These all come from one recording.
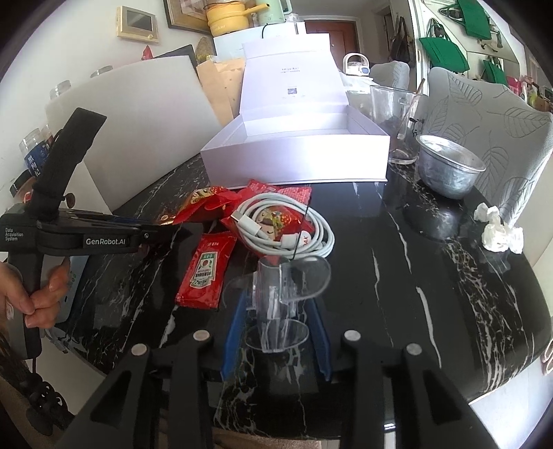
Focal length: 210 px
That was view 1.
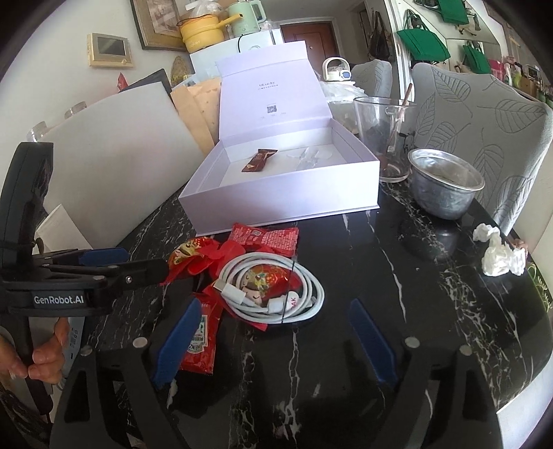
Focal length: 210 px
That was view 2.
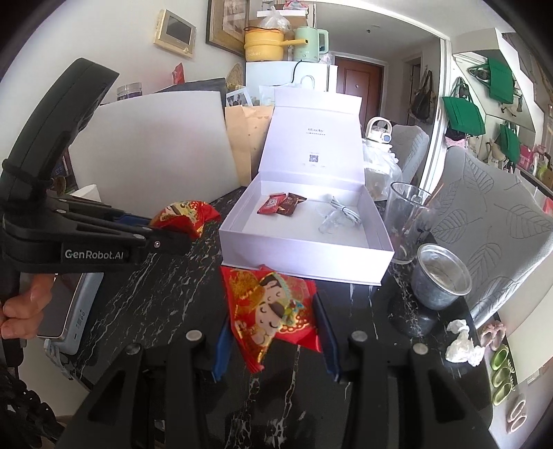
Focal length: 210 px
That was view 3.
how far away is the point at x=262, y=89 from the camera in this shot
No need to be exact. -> The camera is separated from the point at x=262, y=89 by 665 millimetres.
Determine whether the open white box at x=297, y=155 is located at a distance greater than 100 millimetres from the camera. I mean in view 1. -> Yes
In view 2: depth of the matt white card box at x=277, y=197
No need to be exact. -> The distance from the camera to the matt white card box at x=277, y=197 is 219 millimetres.
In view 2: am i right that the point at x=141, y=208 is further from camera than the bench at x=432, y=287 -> Yes
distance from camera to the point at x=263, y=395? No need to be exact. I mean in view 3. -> The depth of the point at x=263, y=395 is 156 millimetres.
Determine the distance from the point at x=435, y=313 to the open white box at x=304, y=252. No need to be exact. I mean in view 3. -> A straight line from the point at x=435, y=313 to the open white box at x=304, y=252 would be 209 millimetres long.
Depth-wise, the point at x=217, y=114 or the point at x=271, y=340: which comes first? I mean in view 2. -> In the comparison between the point at x=217, y=114 and the point at x=271, y=340, the closer to the camera is the point at x=271, y=340.
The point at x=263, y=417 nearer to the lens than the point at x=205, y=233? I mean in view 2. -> Yes
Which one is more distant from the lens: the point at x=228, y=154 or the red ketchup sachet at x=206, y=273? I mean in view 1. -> Of the point at x=228, y=154 and the red ketchup sachet at x=206, y=273, the one sitting further away is the point at x=228, y=154.
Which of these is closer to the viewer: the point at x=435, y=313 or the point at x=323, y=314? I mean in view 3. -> Of the point at x=323, y=314 and the point at x=435, y=313, the one nearer the lens is the point at x=323, y=314.
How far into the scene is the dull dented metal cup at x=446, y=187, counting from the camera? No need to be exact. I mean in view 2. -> The dull dented metal cup at x=446, y=187 lies at roughly 151 millimetres from the camera.
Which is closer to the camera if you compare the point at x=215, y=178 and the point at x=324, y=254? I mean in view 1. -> The point at x=215, y=178 and the point at x=324, y=254 differ in depth, and the closer of them is the point at x=324, y=254.
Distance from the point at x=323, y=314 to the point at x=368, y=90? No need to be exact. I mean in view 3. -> distance from the point at x=368, y=90 to the point at x=323, y=314 is roughly 4323 millimetres
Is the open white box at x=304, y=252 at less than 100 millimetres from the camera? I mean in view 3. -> No
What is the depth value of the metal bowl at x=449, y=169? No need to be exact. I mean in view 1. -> In camera coordinates, the metal bowl at x=449, y=169 has a depth of 160 millimetres.
